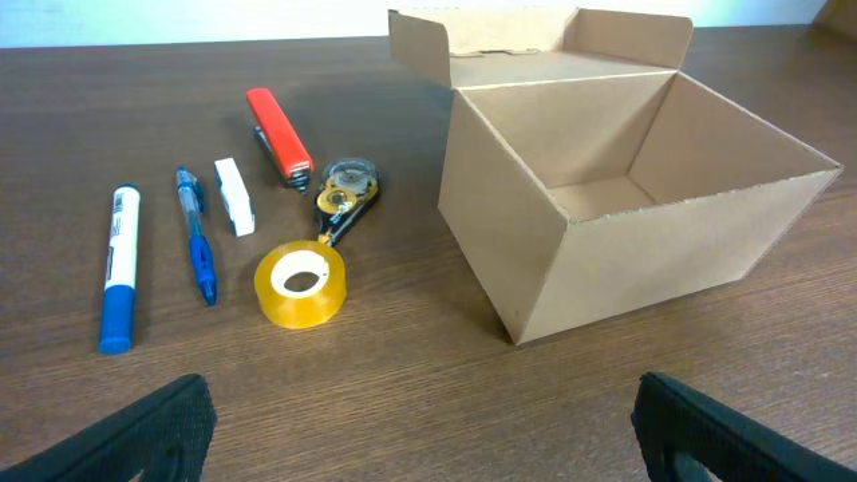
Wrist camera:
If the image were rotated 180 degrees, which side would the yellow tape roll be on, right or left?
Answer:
right
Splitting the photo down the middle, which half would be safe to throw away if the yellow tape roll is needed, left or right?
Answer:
right
